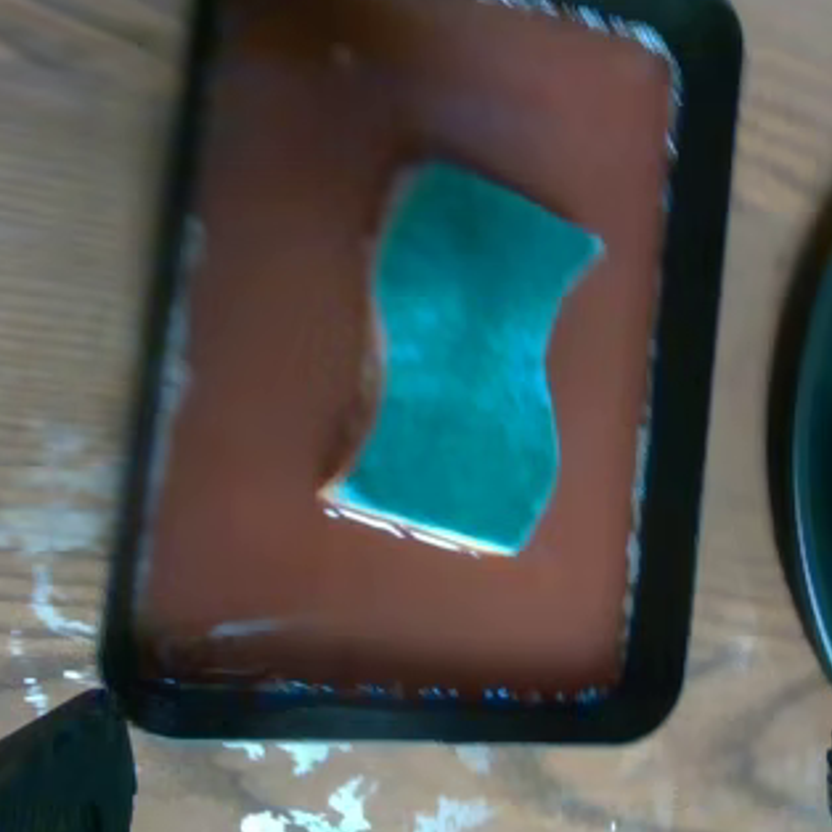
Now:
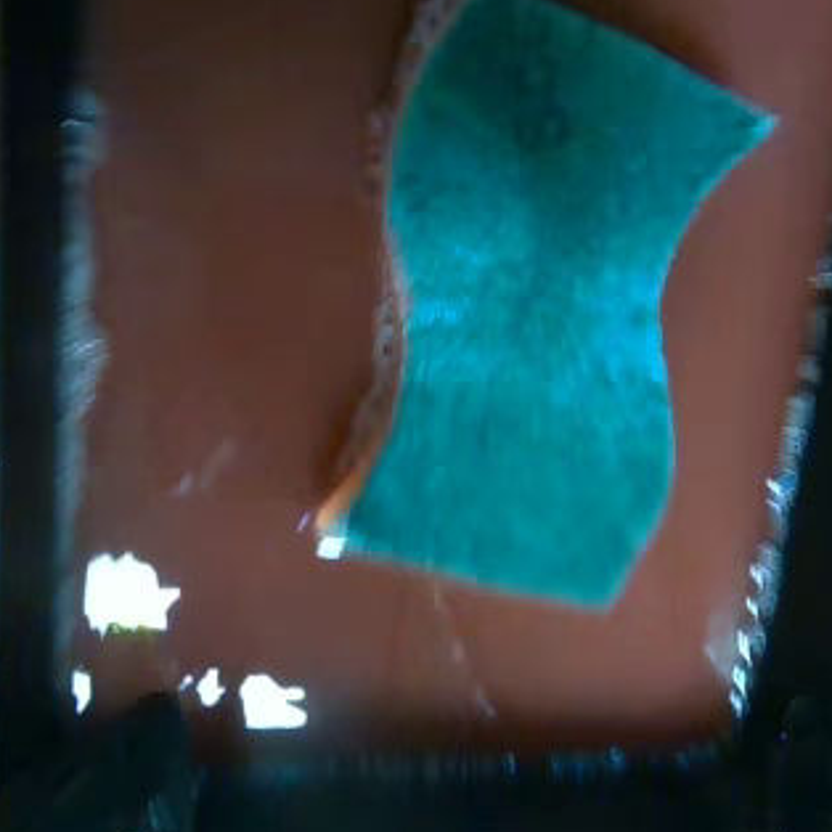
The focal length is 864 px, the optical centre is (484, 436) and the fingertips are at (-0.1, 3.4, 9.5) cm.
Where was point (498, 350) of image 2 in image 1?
[443, 374]
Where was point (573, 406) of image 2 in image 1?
[490, 412]
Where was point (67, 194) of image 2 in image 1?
[179, 279]
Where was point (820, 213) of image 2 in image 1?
[644, 312]
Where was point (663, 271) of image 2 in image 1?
[545, 335]
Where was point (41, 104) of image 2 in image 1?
[174, 225]
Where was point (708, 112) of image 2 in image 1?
[566, 236]
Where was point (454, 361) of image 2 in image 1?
[415, 381]
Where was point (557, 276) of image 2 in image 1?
[478, 330]
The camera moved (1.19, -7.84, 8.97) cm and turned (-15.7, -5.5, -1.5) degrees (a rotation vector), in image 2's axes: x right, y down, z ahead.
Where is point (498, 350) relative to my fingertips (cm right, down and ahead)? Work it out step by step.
In image 1: (443, 374)
Lens distortion: small
Without the rotation = (443, 374) rotated by (15.7, 5.5, 1.5) degrees = (532, 125)
Shift in y = 125 - 350 = -225 px
Pixels from centre = 125 - 436 = -311 px
Depth = (focal length × move down - pixels from centre × move ahead) / shift = (864 × (-7.84) - (-311) × 8.97) / (-225) = (-6773.76 - (-2789.67)) / (-225) = -3984.09 / (-225) = 17.7 cm
Right of the camera = (x - centre x) × depth / focal length = (498 - 484) × 17.7 / 864 = 0.3 cm
Down from the camera = (y - centre y) × depth / focal length = (350 - 436) × 17.7 / 864 = -1.8 cm
From the fingertips = (right, down, depth) - fingertips = (0.3, -1.8, 17.7) - (-0.1, 3.4, 9.5) = (0.4, -5.2, 8.2) cm
Between the fingers? no
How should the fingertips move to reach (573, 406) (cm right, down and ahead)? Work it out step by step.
In image 1: (490, 412)
Lens distortion: small
Without the rotation = (490, 412) rotated by (15.7, 5.5, 1.5) degrees = (580, 167)
Shift in y = 167 - 406 = -239 px
Pixels from centre = 167 - 436 = -269 px
Depth = (focal length × move down - pixels from centre × move ahead) / shift = (864 × (-7.84) - (-269) × 8.97) / (-239) = (-6773.76 - (-2412.93)) / (-239) = -4360.83 / (-239) = 18.2 cm
Right of the camera = (x - centre x) × depth / focal length = (573 - 484) × 18.2 / 864 = 1.9 cm
Down from the camera = (y - centre y) × depth / focal length = (406 - 436) × 18.2 / 864 = -0.6 cm
From the fingertips = (right, down, depth) - fingertips = (1.9, -0.6, 18.2) - (-0.1, 3.4, 9.5) = (2.0, -4.0, 8.7) cm
Between the fingers? no
